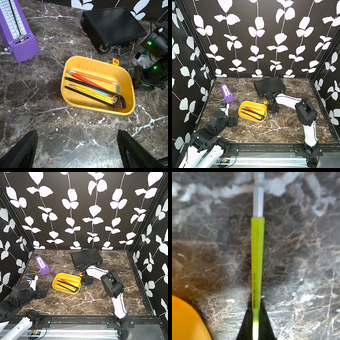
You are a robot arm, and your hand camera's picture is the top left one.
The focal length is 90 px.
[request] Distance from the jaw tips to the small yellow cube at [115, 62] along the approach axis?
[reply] 32.8 cm forward.
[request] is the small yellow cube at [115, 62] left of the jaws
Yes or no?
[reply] no
